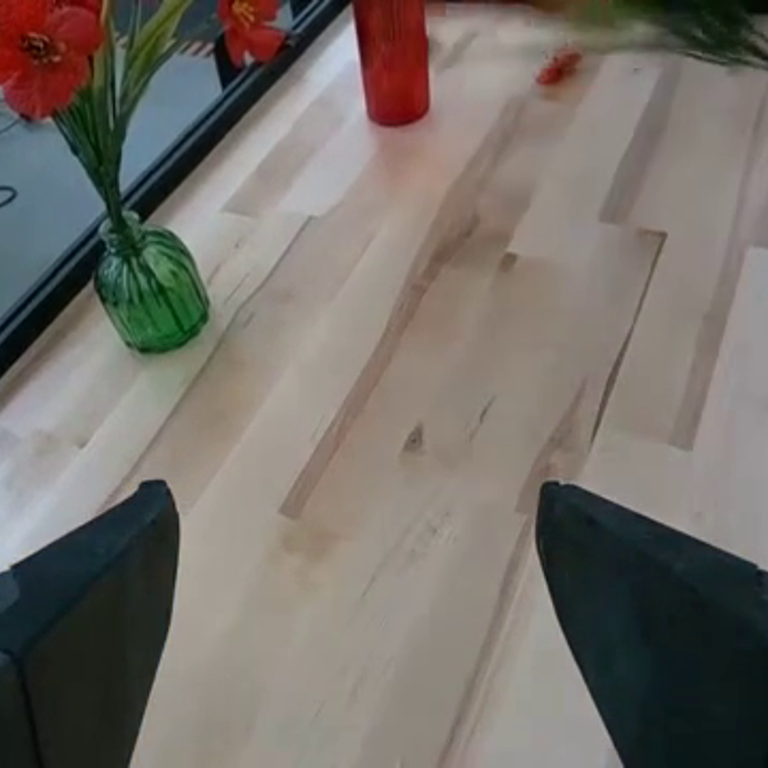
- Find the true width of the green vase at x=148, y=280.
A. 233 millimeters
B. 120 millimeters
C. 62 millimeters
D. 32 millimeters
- C. 62 millimeters
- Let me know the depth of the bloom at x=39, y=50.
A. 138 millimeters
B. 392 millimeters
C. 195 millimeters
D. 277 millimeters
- C. 195 millimeters
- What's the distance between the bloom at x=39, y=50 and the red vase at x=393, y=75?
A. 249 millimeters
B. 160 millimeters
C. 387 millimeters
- C. 387 millimeters
